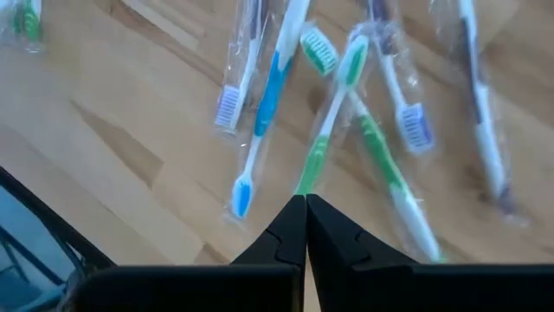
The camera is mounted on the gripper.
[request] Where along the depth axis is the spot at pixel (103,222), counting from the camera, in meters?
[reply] 0.274m.
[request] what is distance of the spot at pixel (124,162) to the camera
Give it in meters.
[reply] 0.252m.
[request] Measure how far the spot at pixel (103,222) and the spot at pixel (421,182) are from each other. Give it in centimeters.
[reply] 28.7cm.
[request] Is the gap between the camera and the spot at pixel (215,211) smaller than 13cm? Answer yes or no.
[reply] No.
